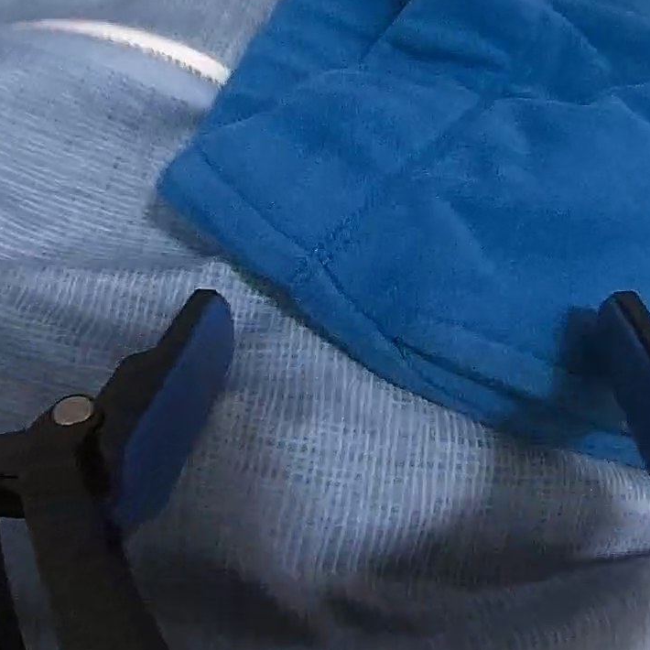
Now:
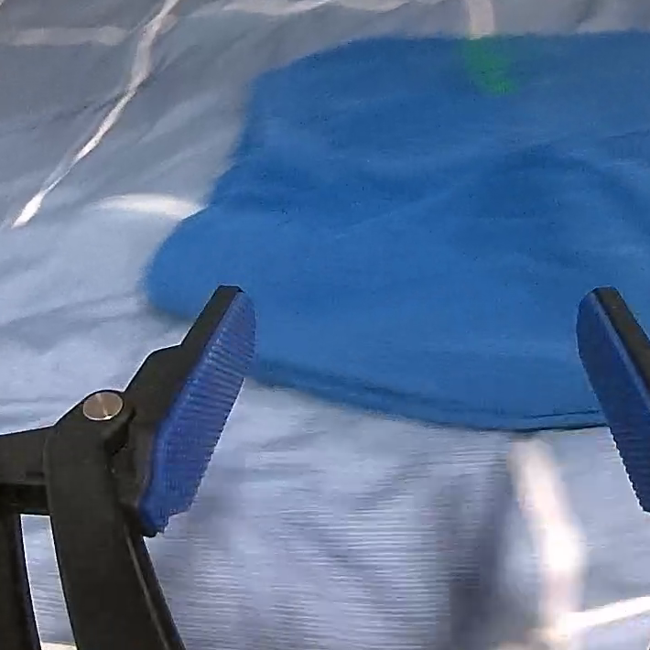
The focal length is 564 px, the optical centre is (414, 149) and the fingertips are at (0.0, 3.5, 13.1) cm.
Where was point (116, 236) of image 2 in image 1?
[84, 102]
